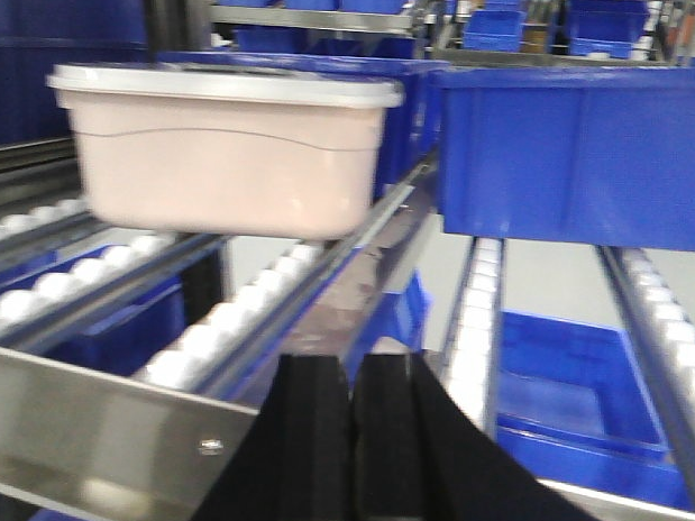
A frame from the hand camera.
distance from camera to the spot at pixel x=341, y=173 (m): 0.505
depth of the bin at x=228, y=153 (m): 0.497
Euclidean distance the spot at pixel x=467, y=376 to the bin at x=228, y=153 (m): 0.287
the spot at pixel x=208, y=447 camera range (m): 0.275
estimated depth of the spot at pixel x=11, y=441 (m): 0.315
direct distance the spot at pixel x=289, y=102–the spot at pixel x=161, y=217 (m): 0.172
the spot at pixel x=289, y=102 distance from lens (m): 0.461
